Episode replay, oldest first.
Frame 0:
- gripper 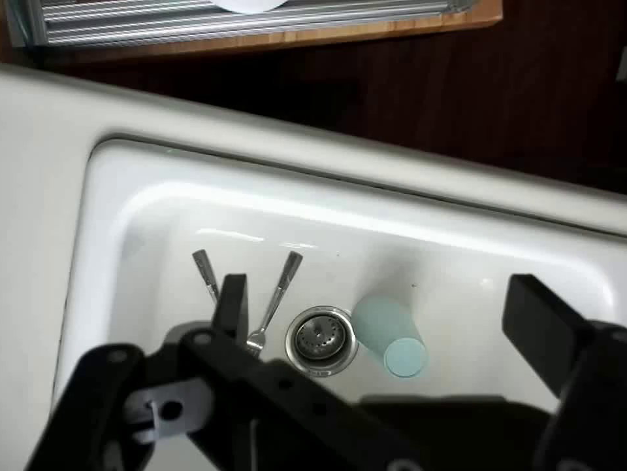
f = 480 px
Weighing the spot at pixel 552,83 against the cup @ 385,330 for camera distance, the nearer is the cup @ 385,330.
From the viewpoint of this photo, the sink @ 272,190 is 0.498 metres away.
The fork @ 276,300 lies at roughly 0.719 metres from the camera.
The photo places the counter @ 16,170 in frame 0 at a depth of 0.465 metres.
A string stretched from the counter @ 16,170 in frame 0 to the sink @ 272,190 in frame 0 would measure 0.258 metres.
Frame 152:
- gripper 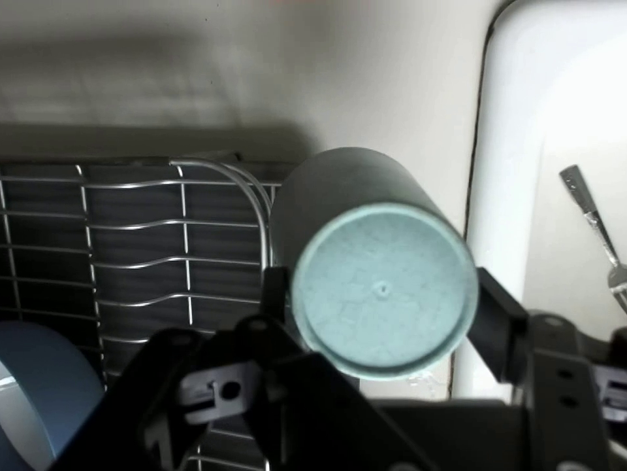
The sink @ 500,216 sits 0.359 metres from the camera.
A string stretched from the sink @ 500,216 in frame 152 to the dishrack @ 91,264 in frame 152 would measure 0.338 metres.
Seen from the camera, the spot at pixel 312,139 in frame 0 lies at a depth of 0.513 metres.
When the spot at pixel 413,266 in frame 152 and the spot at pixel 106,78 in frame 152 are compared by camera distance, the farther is the spot at pixel 106,78 in frame 152.
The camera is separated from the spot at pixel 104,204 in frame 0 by 0.471 metres.
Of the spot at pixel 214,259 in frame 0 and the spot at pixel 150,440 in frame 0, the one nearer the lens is the spot at pixel 150,440 in frame 0.
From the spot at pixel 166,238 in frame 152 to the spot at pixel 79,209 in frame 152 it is 0.084 metres.
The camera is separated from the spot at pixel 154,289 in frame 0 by 0.656 metres.
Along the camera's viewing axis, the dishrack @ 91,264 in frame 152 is 0.410 metres out.
